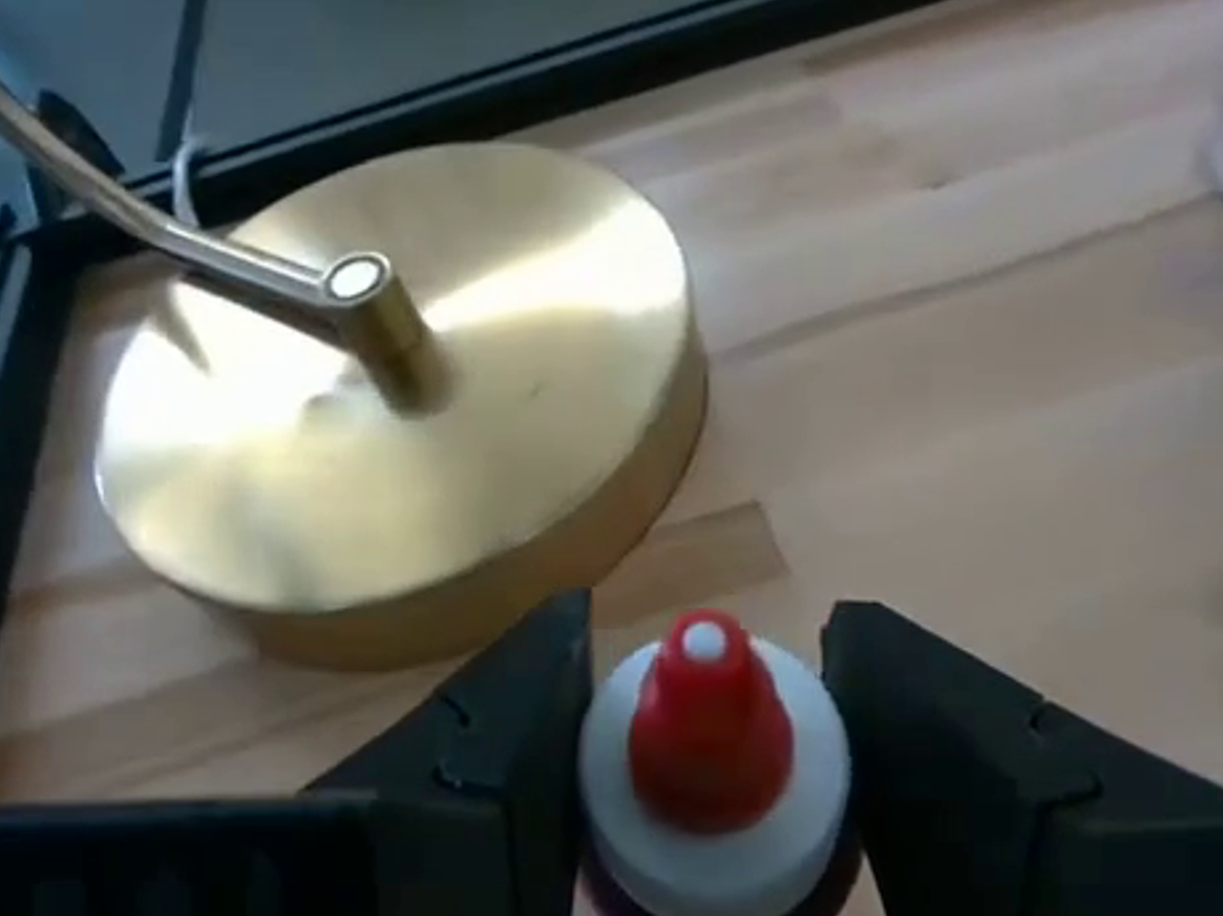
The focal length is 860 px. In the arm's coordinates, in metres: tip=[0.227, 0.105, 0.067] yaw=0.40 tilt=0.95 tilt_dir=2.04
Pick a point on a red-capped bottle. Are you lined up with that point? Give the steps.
Red-capped bottle: pixel (709, 750)
Where the gripper would land, going straight down: (728, 793)
Error right in the image ~ -0.002 m
Error up in the image ~ -0.022 m (measured parallel to the ground, though from here the point appears above the landing spot)
Image right, in the arm's axes = (cos(yaw), sin(yaw)) = (cos(0.40), sin(0.40)) = (0.921, 0.389)
Image up, in the arm's axes = (-sin(yaw), cos(yaw)) = (-0.389, 0.921)
Move = error right * image right + error up * image up = -0.002 * (0.921, 0.389) + (-0.022) * (-0.389, 0.921) = (0.007, -0.021) m
Target = tip + move = (0.227, 0.105) + (0.007, -0.021) = (0.234, 0.084) m
Distance to move = sqrt(0.007**2 + (-0.021)**2) = 0.022 m
Lined up (within 0.02 m)? 0.022 >= 0.02, so no
